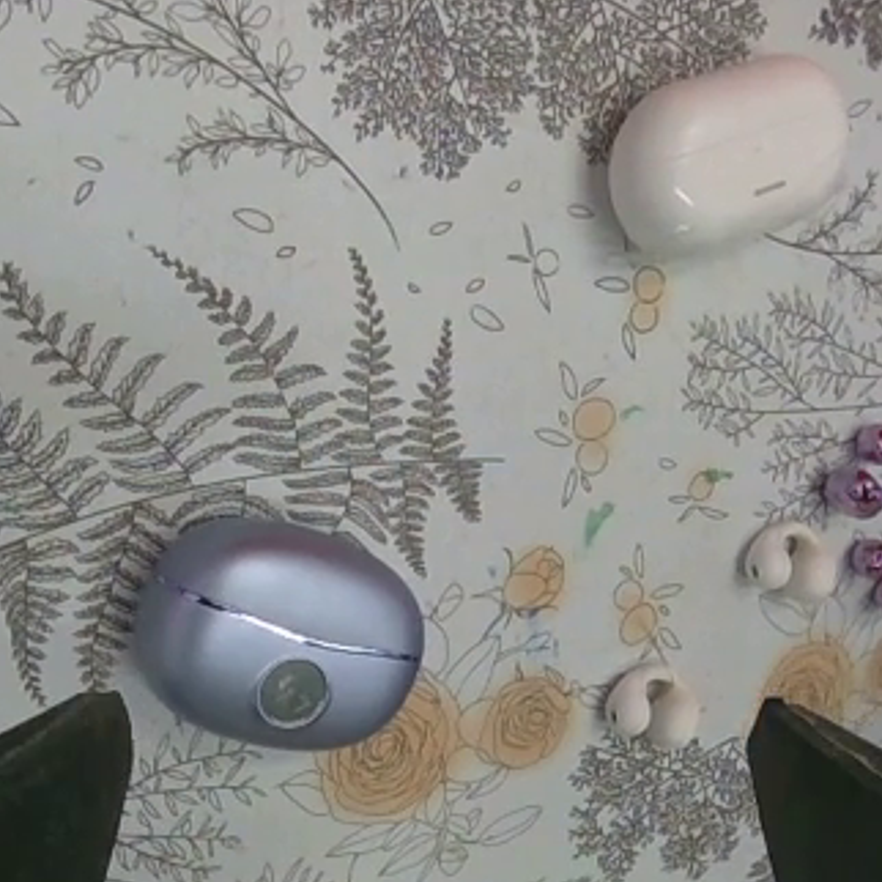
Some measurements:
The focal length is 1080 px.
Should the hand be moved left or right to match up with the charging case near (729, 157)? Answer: Right!
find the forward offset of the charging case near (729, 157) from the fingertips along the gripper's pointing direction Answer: 15.2 cm or so.
